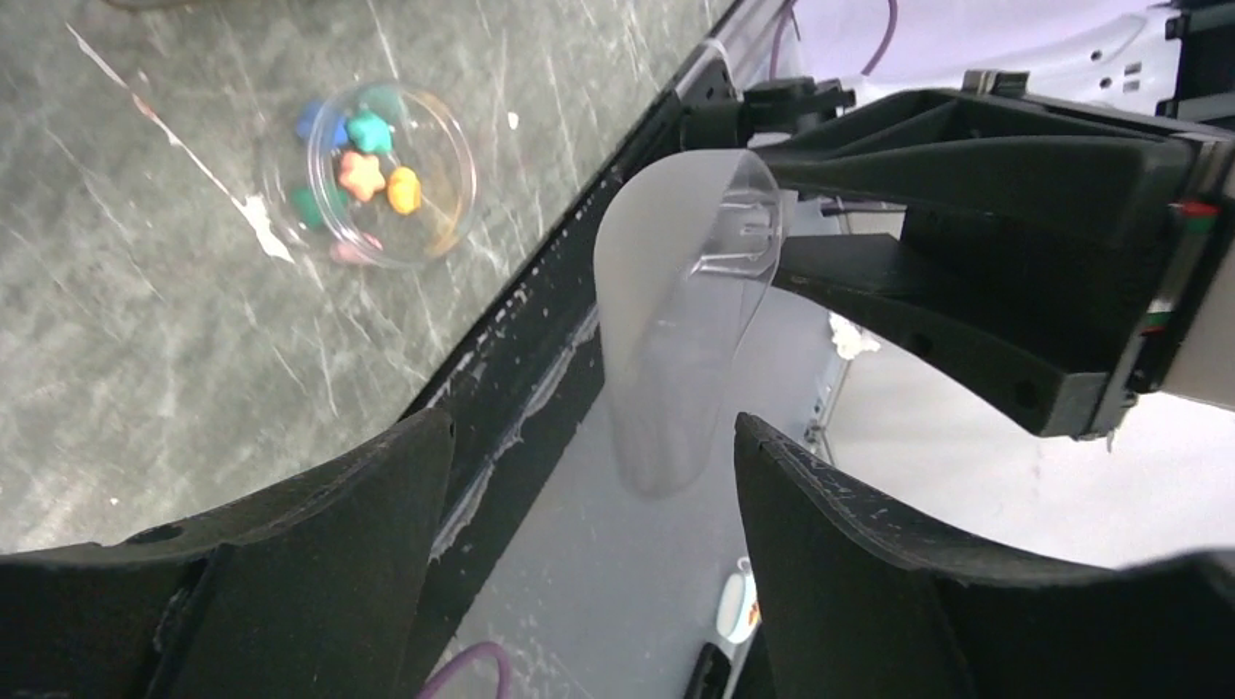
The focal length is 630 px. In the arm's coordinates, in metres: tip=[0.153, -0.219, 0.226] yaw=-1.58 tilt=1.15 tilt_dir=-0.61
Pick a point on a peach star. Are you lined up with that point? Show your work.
Peach star: pixel (361, 181)
Going straight down, the gripper lands at: (225, 378)
Offset right in the image ~ 0.053 m
Offset up in the image ~ 0.096 m
Image right, in the arm's axes = (cos(yaw), sin(yaw)) = (cos(-1.58), sin(-1.58)) = (-0.009, -1.000)
Image up, in the arm's axes = (-sin(yaw), cos(yaw)) = (1.000, -0.009)
Move = offset right * image right + offset up * image up = 0.053 * (-0.009, -1.000) + 0.096 * (1.000, -0.009) = (0.096, -0.054) m
Target = tip + move = (0.153, -0.219) + (0.096, -0.054) = (0.249, -0.273) m
Distance to move = sqrt(0.096**2 + (-0.054)**2) = 0.110 m
Lined up (within 0.02 m)? 0.110 >= 0.02, so no
